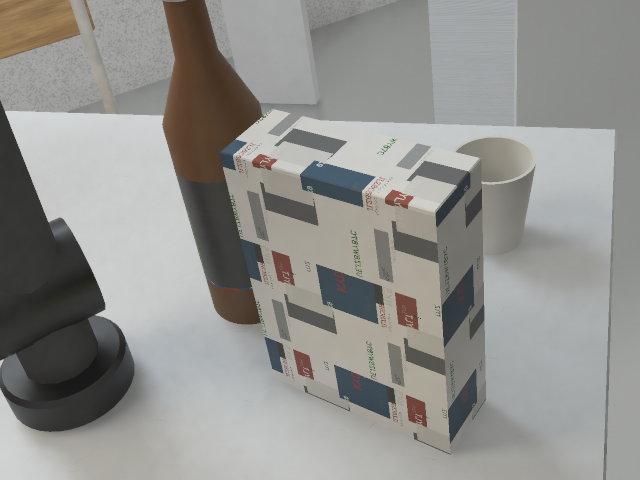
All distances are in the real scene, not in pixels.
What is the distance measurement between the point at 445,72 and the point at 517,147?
1509mm

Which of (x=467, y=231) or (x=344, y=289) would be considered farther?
(x=344, y=289)

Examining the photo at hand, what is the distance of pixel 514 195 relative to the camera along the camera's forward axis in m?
0.727

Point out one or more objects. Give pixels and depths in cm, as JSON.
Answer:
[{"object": "cup", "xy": [503, 195], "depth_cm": 72.3}]

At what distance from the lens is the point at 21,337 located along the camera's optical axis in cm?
62.5

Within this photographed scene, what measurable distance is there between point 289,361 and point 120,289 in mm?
221

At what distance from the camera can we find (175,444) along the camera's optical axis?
2.156 ft

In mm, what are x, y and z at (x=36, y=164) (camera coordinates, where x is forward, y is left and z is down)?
(1002, 326, -87)

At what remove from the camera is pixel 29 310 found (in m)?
0.617

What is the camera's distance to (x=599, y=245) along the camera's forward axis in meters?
0.767

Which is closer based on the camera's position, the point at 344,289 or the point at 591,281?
the point at 344,289

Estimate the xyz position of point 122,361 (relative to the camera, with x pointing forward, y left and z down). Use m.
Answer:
(0.690, 0.157, 0.096)

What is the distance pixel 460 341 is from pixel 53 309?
0.289 meters

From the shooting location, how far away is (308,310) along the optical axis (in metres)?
0.609

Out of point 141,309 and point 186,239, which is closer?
point 141,309

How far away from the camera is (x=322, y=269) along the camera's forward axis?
57.1 centimetres

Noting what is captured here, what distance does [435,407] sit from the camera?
59.2 centimetres

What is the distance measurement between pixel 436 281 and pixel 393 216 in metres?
0.048
